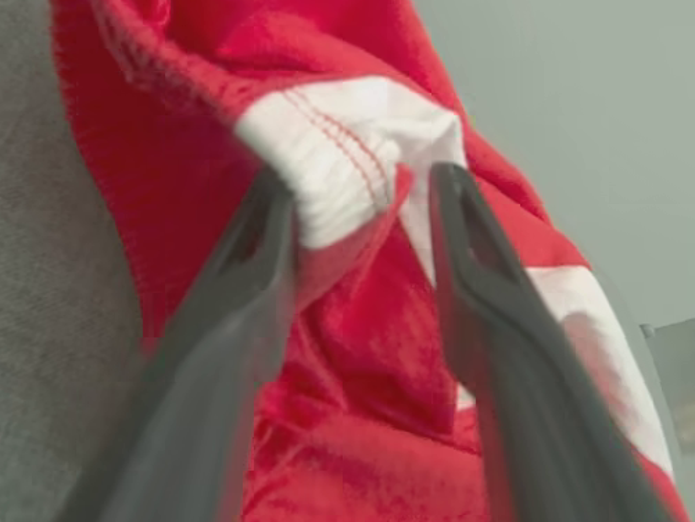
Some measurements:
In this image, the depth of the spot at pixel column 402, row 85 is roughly 12 centimetres.
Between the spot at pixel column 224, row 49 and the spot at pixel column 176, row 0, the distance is 1 centimetre.
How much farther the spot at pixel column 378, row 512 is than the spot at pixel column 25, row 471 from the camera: 3 centimetres.
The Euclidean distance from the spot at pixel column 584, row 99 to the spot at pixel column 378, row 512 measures 78 centimetres.
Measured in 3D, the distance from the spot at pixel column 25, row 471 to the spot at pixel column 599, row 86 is 81 centimetres.
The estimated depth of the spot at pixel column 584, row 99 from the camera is 83 centimetres.
